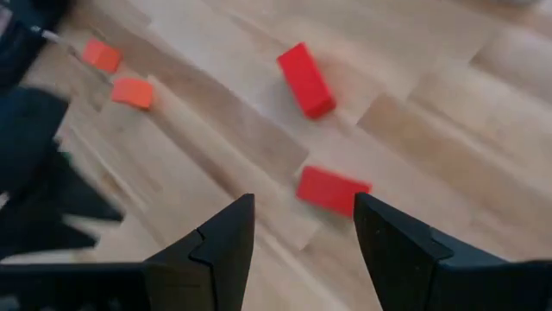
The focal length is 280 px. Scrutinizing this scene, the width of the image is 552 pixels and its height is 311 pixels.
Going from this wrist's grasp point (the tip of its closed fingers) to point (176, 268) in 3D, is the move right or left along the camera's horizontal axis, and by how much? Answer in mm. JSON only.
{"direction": "left", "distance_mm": 28}

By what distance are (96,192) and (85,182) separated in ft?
0.037

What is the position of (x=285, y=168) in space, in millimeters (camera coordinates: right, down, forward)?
(4, 12, 276)

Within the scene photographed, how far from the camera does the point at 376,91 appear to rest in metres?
0.254

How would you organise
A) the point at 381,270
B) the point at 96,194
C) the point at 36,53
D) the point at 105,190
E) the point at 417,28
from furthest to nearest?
the point at 36,53 > the point at 105,190 > the point at 417,28 > the point at 96,194 > the point at 381,270

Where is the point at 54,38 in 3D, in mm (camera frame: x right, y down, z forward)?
(-350, -181, 425)

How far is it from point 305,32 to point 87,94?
1.036 feet

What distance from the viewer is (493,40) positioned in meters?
0.227

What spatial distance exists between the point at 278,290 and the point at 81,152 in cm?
32.0

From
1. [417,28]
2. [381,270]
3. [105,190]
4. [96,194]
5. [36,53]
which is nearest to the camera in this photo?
[381,270]

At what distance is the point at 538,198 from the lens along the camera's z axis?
0.208 m

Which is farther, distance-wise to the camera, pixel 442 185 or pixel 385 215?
pixel 442 185

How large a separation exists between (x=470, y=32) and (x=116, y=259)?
437 mm

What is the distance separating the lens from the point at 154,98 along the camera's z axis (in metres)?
0.343

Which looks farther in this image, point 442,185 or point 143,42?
point 143,42

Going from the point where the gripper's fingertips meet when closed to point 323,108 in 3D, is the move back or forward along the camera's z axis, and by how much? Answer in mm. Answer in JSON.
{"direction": "forward", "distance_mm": 145}

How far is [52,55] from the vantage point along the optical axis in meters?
0.425

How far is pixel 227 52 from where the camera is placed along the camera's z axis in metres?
0.316

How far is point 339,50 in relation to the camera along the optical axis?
10.68 inches

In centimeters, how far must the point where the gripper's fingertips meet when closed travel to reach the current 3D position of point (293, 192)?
16.2

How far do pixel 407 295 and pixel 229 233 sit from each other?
1.87 inches

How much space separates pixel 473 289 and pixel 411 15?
0.875 feet

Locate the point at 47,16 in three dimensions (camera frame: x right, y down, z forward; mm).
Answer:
(-352, -208, 414)

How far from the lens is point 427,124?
23.7 cm

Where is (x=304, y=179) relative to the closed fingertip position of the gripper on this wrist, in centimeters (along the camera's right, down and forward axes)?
(0.9, 0.2, 14.3)

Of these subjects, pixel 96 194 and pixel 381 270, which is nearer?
pixel 381 270

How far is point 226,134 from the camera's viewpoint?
0.992ft
